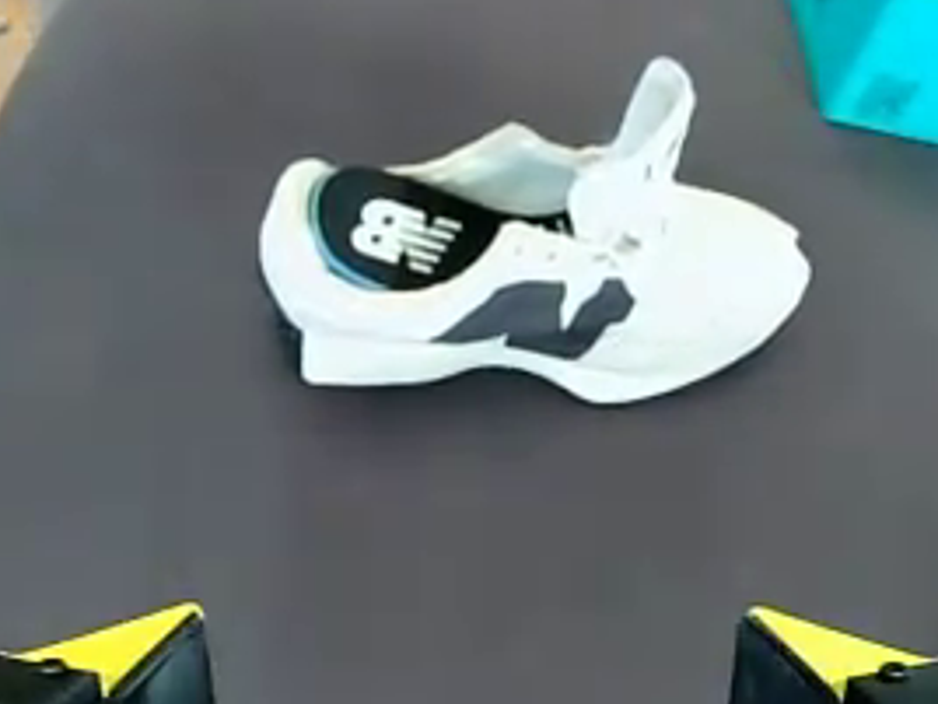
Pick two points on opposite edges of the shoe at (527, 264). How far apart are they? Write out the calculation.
True span ≈ 24.4 cm
Edges: (298, 330), (742, 204)
Span in pixels = √((742 − 298)² + (330 − 204)²) = 462 px
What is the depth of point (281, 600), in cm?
34.9
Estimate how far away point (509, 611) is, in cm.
35.0
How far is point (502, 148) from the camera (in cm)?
32.9
